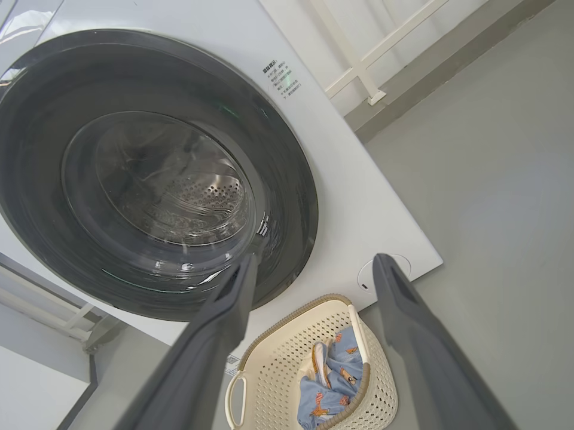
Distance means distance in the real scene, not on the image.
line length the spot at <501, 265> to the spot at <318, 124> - 410 millimetres
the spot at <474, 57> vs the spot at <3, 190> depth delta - 621 millimetres
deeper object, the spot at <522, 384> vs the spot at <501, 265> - the spot at <501, 265>
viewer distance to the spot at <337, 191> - 473 millimetres
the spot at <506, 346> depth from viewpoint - 418 millimetres
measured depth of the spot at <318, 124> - 414 millimetres
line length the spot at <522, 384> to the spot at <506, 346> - 55 millimetres
